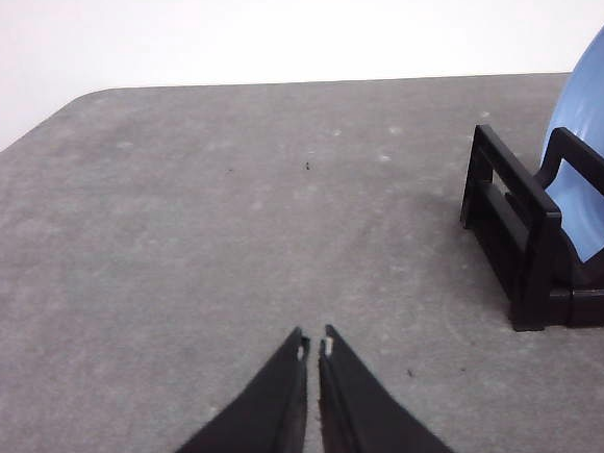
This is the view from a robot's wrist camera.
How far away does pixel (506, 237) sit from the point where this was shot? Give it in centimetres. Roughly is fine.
About 29 centimetres.
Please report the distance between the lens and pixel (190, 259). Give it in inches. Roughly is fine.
About 14 inches.
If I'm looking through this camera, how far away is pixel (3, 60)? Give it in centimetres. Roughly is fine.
About 72 centimetres.
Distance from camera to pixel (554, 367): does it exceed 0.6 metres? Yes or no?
No.
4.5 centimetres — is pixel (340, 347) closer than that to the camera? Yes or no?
No.
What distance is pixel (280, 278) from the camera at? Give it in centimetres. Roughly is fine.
About 33 centimetres.
